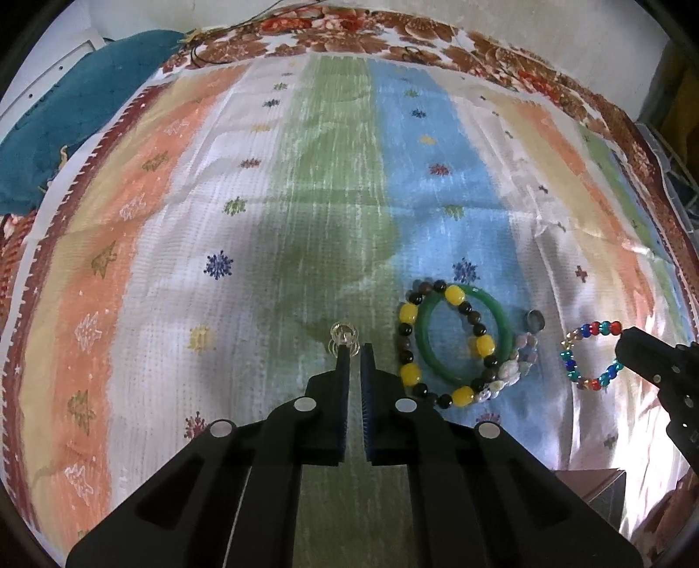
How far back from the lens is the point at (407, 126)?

It's 27.4 cm away.

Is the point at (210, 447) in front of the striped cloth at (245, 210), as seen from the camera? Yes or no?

Yes

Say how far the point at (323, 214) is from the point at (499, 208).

~17.0 cm

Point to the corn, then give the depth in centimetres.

I don't see the corn anywhere in the frame.

